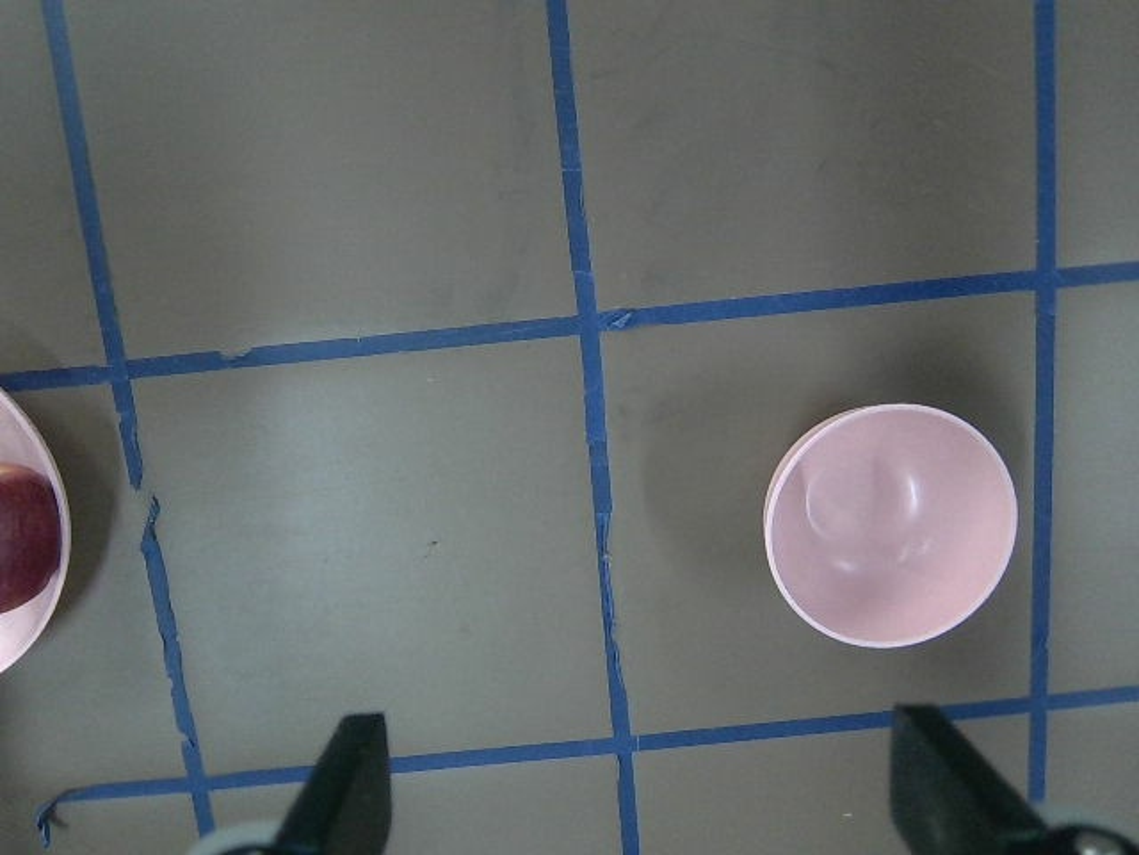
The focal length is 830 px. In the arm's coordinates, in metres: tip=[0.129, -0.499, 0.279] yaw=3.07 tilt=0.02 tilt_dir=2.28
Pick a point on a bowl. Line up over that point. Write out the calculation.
Bowl: at (892, 499)
Spot straight below the gripper: (592, 478)
Gap right in the image ≈ 0.157 m
Gap up in the image ≈ -0.015 m
Image right, in the arm's axes = (cos(yaw), sin(yaw)) = (cos(3.07), sin(3.07)) = (-0.997, 0.072)
Image up, in the arm's axes = (-sin(yaw), cos(yaw)) = (-0.072, -0.997)
Move = gap right × image right + gap up × image up = 0.157 × (-0.997, 0.072) + (-0.015) × (-0.072, -0.997) = (-0.155, 0.026) m
Goal = tip + move = (0.129, -0.499) + (-0.155, 0.026) = (-0.026, -0.473) m
Length of the move = √((-0.155)² + 0.026²) = 0.157 m
Lined up to begin with (within 0.02 m)? 0.157 ≥ 0.02, so no
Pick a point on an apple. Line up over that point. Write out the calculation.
Apple: at (29, 512)
Spot straight below the gripper: (592, 478)
Gap right in the image ≈ -0.267 m
Gap up in the image ≈ -0.002 m
Image right, in the arm's axes = (cos(yaw), sin(yaw)) = (cos(3.07), sin(3.07)) = (-0.997, 0.072)
Image up, in the arm's axes = (-sin(yaw), cos(yaw)) = (-0.072, -0.997)
Move = gap right × image right + gap up × image up = -0.267 × (-0.997, 0.072) + (-0.002) × (-0.072, -0.997) = (0.266, -0.017) m
Goal = tip + move = (0.129, -0.499) + (0.266, -0.017) = (0.395, -0.516) m
Length of the move = √(0.266² + (-0.017)²) = 0.267 m
Lined up to begin with (within 0.02 m)? 0.267 ≥ 0.02, so no
